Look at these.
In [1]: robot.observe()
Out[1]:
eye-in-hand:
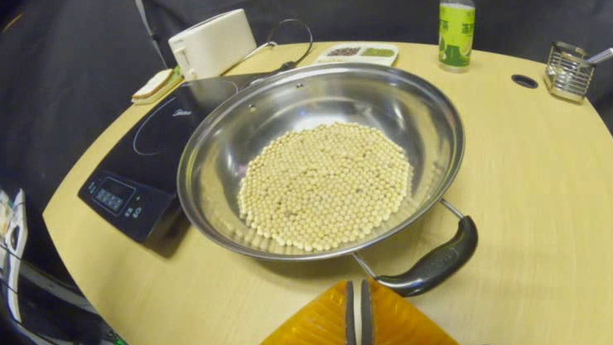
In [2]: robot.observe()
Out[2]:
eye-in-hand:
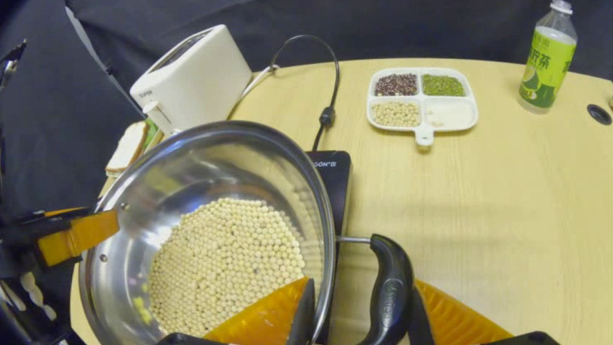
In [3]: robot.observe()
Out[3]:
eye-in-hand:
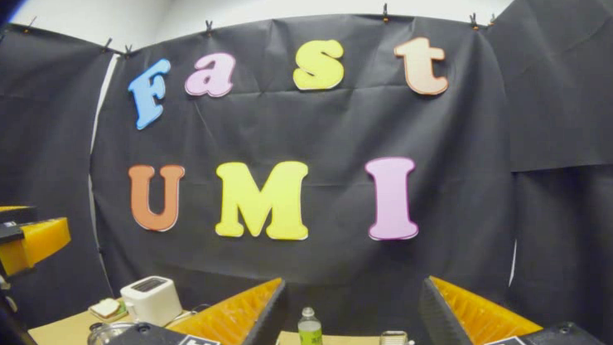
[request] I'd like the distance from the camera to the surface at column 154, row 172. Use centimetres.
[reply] 99.7
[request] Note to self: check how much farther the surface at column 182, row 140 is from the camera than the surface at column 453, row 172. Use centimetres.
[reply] 16.1
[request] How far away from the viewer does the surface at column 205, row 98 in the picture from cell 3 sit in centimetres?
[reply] 102.6
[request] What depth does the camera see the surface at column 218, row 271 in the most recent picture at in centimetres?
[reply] 91.2
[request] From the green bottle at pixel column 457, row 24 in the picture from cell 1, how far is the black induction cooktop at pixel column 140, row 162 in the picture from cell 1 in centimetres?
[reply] 54.5
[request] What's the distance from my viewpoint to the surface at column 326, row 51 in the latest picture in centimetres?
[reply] 99.2
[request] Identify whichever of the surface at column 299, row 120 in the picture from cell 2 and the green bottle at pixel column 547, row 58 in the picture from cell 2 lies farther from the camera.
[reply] surface at column 299, row 120 in the picture from cell 2
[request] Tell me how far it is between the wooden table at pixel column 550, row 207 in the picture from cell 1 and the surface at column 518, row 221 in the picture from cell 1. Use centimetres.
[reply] 5.0
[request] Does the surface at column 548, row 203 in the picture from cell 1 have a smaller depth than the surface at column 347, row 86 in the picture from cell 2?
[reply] yes
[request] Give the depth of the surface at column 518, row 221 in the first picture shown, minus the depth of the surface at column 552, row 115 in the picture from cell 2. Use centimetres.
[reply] -8.1
